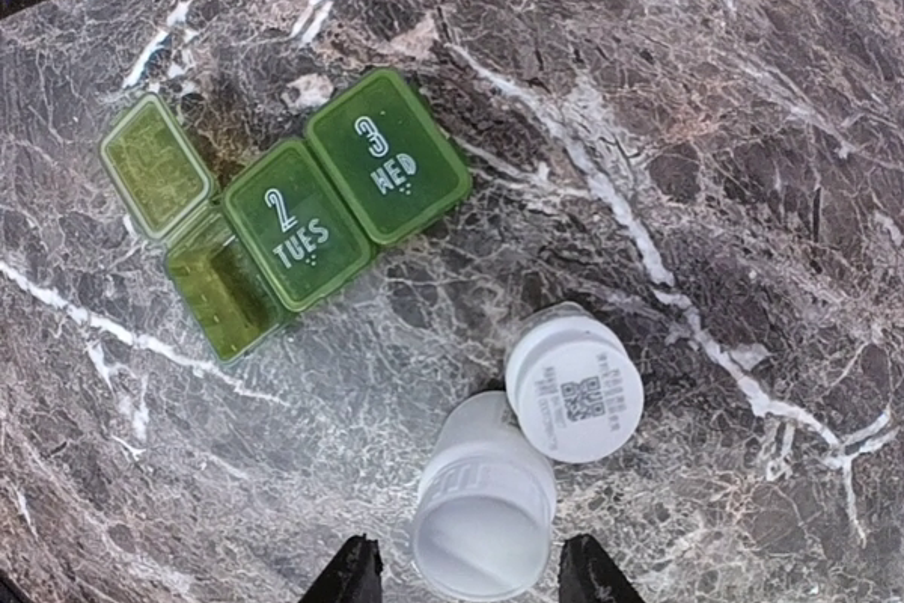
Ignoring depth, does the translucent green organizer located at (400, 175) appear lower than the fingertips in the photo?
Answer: No.
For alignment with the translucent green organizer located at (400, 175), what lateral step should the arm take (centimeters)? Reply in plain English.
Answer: The side offset from the fingertips to the translucent green organizer located at (400, 175) works out to 1.7 centimeters to the left.
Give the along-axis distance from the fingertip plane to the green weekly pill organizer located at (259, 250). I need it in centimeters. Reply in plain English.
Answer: Counting only the direction the gripper points, the green weekly pill organizer located at (259, 250) is ahead of the jaw tips by 5.6 centimeters.
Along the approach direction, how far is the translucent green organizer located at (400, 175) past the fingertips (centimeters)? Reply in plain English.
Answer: The fingertips would come level with the translucent green organizer located at (400, 175) after a forward move of 5.8 centimeters.
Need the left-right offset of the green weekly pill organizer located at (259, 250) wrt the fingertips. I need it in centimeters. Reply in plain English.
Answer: The left/right displacement of the green weekly pill organizer located at (259, 250) relative to the tool tip is 5.4 centimeters to the left.
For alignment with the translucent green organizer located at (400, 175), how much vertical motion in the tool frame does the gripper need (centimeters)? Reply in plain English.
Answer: The gripper's vertical error to the translucent green organizer located at (400, 175), expressed in its own frame, is 6.2 centimeters up.
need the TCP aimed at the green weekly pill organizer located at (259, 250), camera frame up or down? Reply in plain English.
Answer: In the camera picture, the vertical way to aim at the green weekly pill organizer located at (259, 250) is up.
